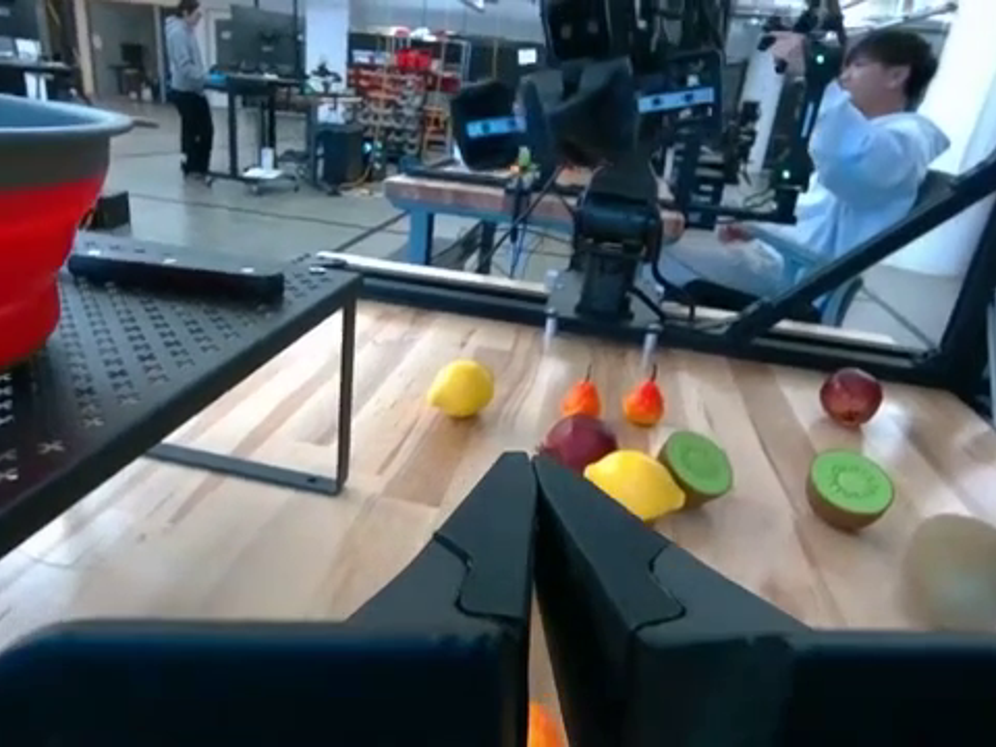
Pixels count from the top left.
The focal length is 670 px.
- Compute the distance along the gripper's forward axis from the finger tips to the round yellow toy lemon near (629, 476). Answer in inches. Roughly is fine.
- 11 in
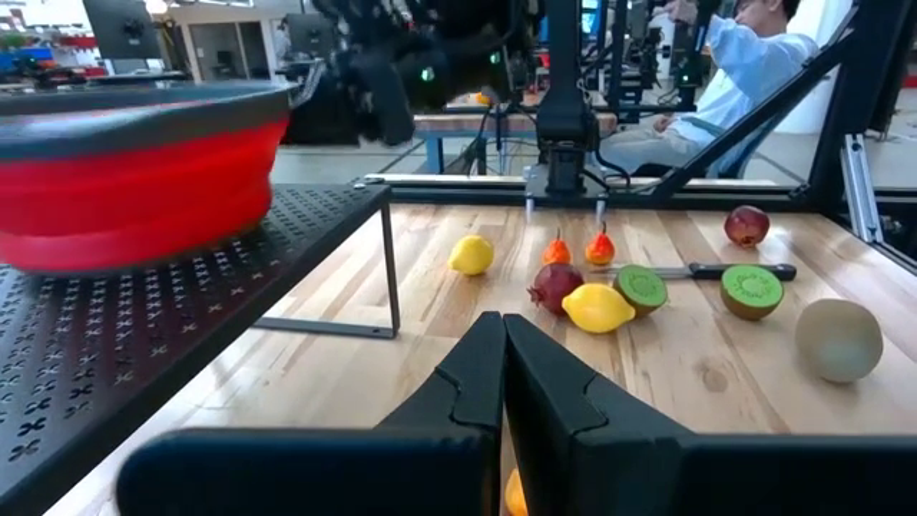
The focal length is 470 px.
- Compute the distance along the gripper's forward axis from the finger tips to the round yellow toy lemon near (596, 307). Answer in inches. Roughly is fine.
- 11 in
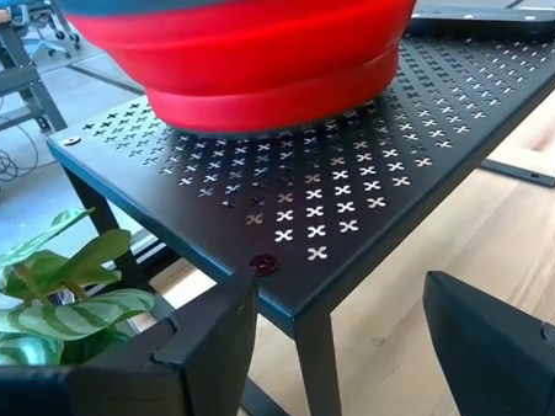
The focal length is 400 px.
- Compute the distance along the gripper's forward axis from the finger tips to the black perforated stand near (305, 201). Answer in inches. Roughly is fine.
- 2 in
